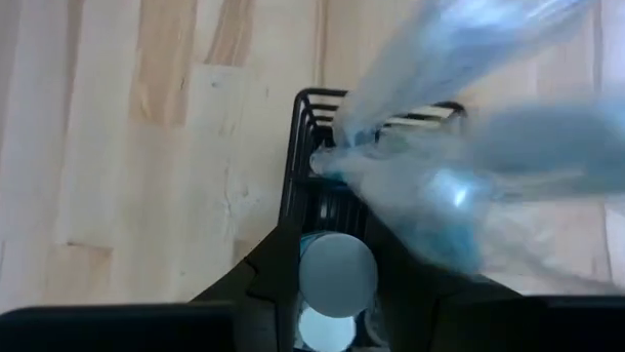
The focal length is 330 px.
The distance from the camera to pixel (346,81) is 245 mm.
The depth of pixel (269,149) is 241 mm.
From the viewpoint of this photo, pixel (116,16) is 246 mm away.
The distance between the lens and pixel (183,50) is 245 mm.
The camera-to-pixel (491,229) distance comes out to 239 mm.
